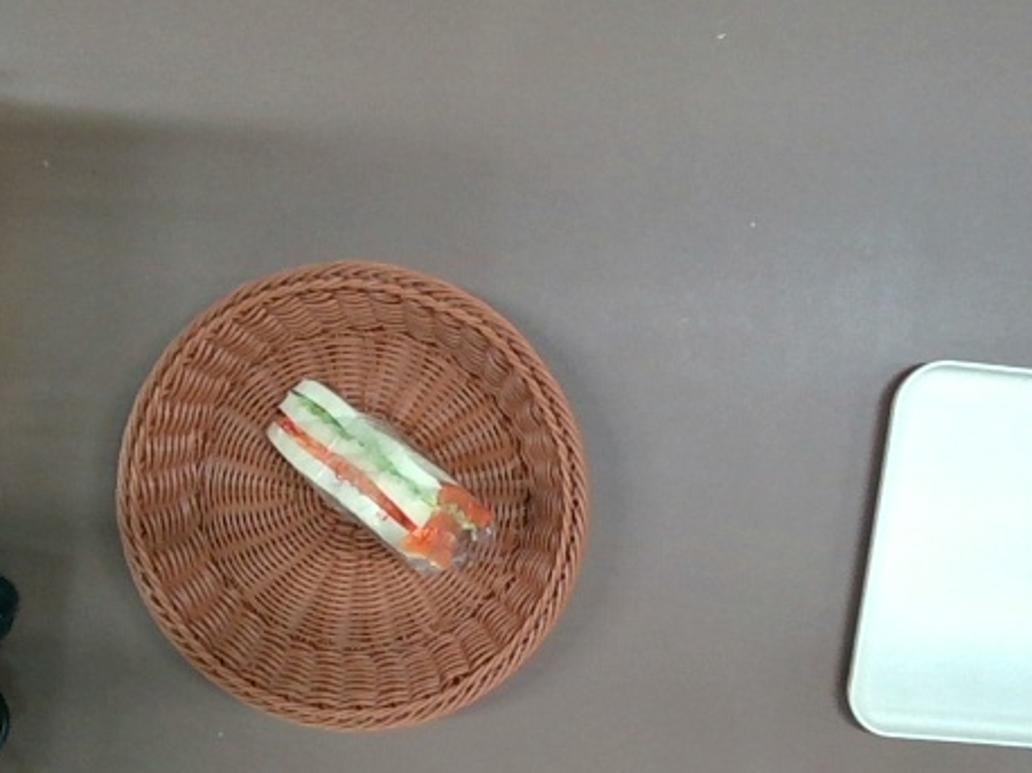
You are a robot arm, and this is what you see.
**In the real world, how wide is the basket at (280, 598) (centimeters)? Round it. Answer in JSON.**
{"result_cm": 29}

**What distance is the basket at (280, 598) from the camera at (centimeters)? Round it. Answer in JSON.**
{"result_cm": 59}

